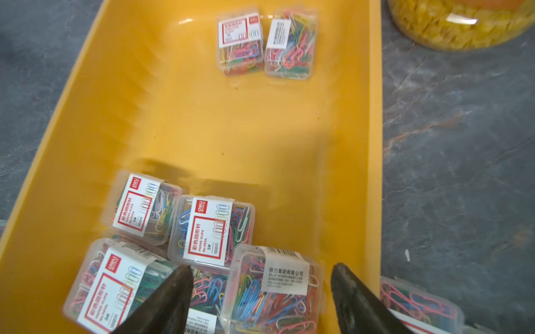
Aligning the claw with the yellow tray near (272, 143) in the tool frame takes 1 cm right and 2 cm up.
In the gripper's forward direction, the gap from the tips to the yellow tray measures 12 cm.
